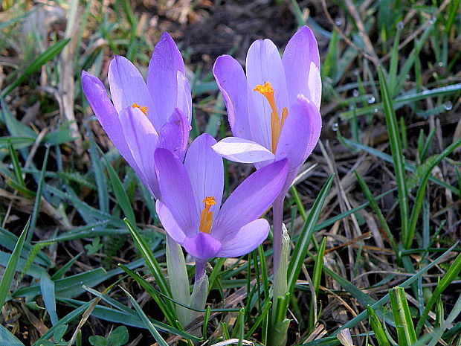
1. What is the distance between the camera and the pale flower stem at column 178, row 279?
251 mm
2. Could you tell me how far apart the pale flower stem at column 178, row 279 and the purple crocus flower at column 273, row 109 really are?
60 mm
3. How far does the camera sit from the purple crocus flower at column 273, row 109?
237 mm
